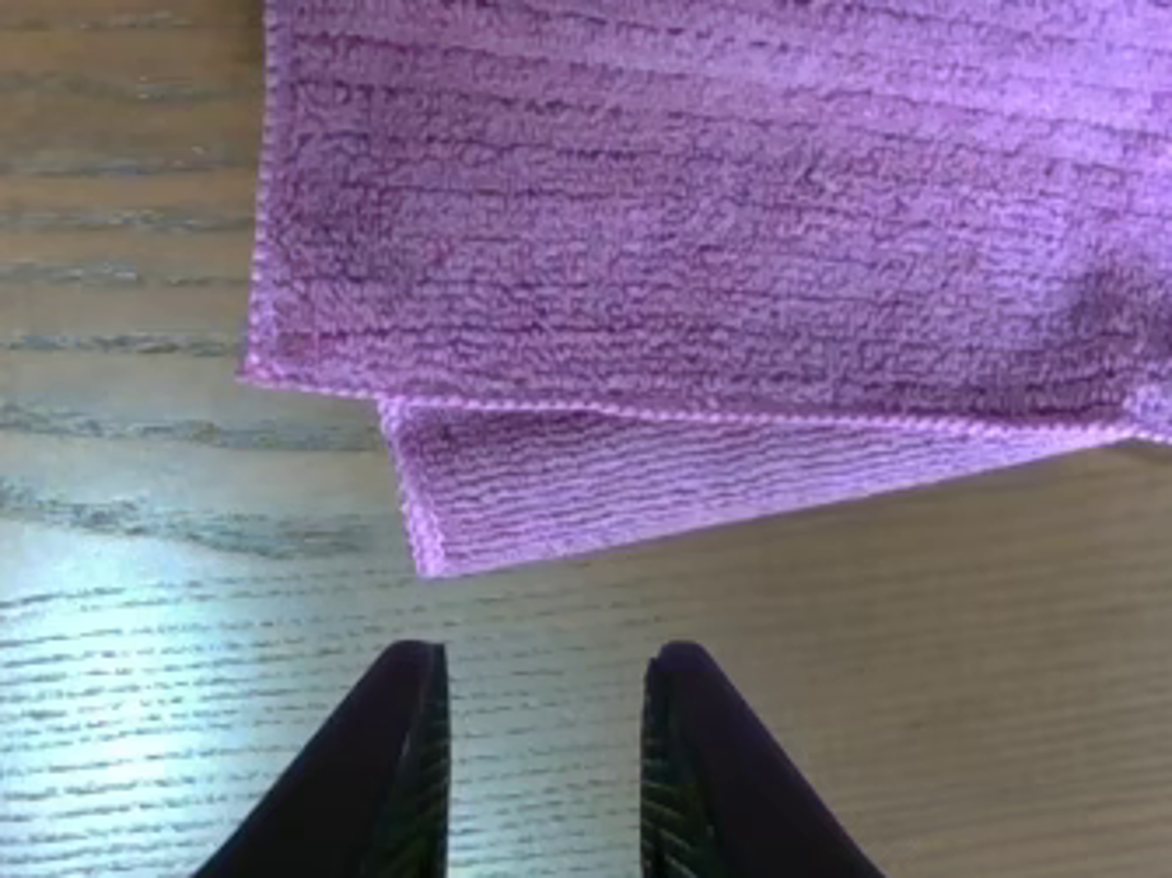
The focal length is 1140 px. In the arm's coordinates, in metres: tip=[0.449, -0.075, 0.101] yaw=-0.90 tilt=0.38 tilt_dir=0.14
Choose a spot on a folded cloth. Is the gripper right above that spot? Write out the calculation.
Folded cloth: at (914, 190)
Going straight down, the gripper lands at: (419, 435)
Offset right in the image ≈ 0.081 m
Offset up in the image ≈ 0.039 m
Image right, in the arm's axes = (cos(yaw), sin(yaw)) = (cos(-0.90), sin(-0.90)) = (0.622, -0.783)
Image up, in the arm's axes = (-sin(yaw), cos(yaw)) = (0.783, 0.622)
Move = offset right × image right + offset up × image up = 0.081 × (0.622, -0.783) + 0.039 × (0.783, 0.622) = (0.081, -0.039) m
Target = tip + move = (0.449, -0.075) + (0.081, -0.039) = (0.530, -0.114) m
Distance to move = √(0.081² + (-0.039)²) = 0.090 m
Lined up (within 0.02 m)? 0.090 ≥ 0.02, so no
